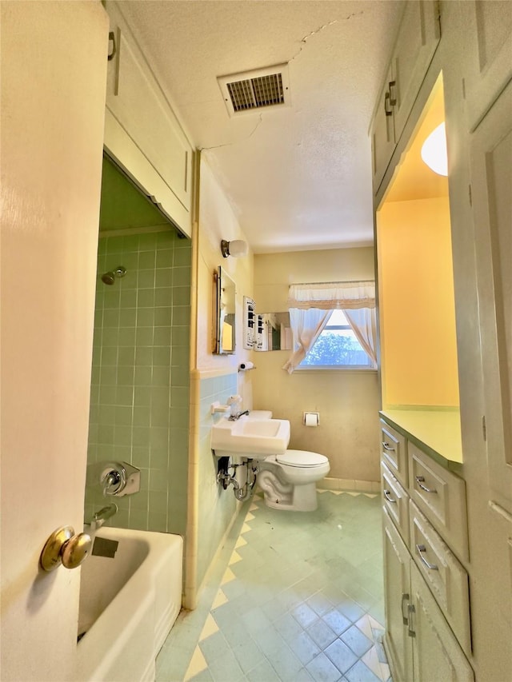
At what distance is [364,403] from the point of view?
8.87 feet

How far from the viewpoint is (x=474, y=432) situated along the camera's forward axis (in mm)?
582

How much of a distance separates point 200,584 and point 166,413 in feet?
2.99

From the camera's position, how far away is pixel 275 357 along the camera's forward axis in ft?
9.53

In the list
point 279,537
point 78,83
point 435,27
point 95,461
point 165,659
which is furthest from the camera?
point 279,537

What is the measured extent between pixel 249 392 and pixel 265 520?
1.08m

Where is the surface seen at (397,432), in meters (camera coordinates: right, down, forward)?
(0.50, 0.33, 0.99)

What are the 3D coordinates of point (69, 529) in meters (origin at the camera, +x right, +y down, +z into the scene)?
(-0.33, 0.33, 0.48)

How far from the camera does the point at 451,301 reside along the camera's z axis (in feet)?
4.09

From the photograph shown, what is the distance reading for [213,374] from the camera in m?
1.69

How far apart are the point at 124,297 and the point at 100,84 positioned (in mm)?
1135

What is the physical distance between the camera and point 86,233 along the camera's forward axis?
56cm

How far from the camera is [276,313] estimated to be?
2943 millimetres

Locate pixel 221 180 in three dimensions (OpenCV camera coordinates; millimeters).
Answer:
(-236, -1088, 1872)

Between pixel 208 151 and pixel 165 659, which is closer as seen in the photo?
pixel 165 659

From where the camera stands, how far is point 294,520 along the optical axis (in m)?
2.14

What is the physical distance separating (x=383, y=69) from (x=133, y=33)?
97 cm

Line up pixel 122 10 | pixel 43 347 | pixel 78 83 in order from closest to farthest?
1. pixel 43 347
2. pixel 78 83
3. pixel 122 10

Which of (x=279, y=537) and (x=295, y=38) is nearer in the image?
(x=295, y=38)

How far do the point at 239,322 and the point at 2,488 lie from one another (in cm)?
205

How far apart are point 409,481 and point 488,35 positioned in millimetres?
1102

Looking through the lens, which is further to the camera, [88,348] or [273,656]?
[273,656]

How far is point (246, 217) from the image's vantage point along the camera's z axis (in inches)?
91.7
